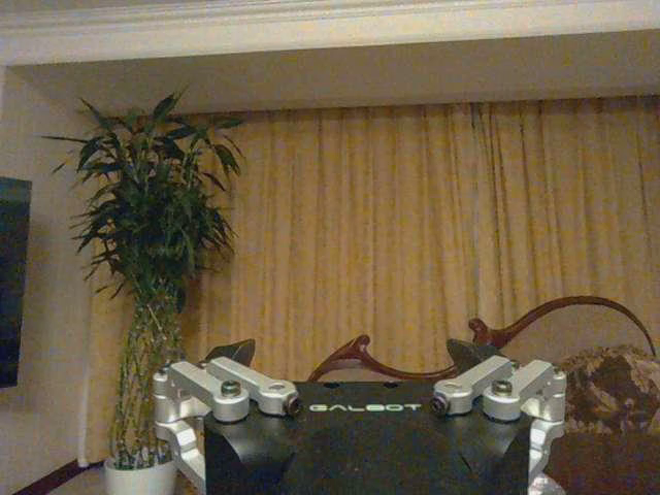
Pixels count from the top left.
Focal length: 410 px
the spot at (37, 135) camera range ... 225 centimetres
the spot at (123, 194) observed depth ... 190 centimetres
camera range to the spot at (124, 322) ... 259 centimetres
